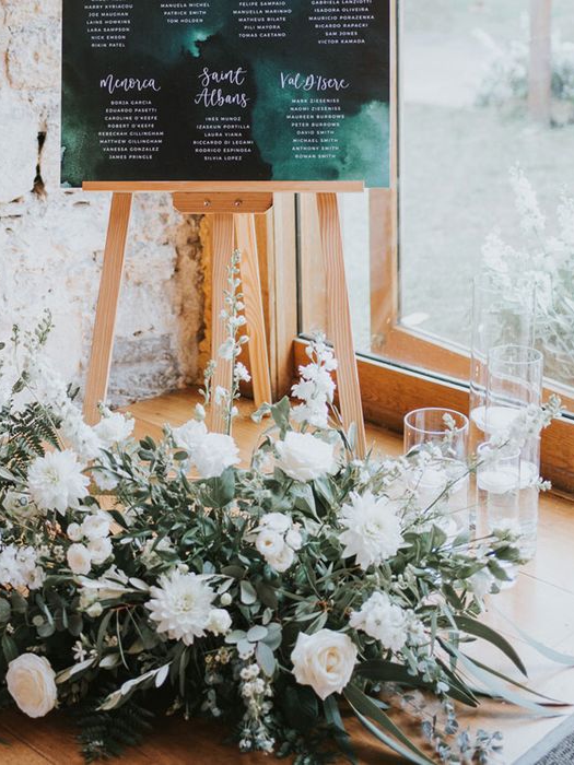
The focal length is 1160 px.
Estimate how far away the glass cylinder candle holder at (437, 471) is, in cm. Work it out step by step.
Edge pixels: (446, 408), (449, 533)
Real size ≈ 24.4 cm
Size in pixels = sqrt((449 - 446)^2 + (533 - 408)^2) = 125 px
Depth = focal length * real size / size in pixels = 1160 * 24.4 / 125 = 226.4 cm
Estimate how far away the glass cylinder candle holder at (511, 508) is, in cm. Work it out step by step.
Edge pixels: (529, 459), (524, 557)
Real size ≈ 20.2 cm
Size in pixels = sqrt((529 - 524)^2 + (557 - 459)^2) = 98 px
Depth = focal length * real size / size in pixels = 1160 * 20.2 / 98 = 239.1 cm
